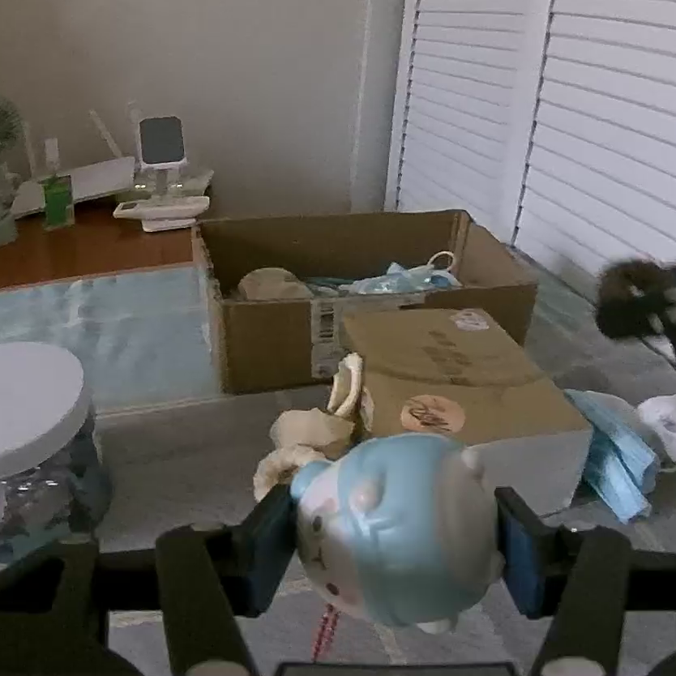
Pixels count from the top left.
Does the blue plush toy at column 400, row 519 fit in 8.2 centimetres of space side to side? Return JSON.
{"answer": true}
Estimate the camera's range to the box at column 287, row 343. Measure in centimetres. Return JSON.
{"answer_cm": 36.8}
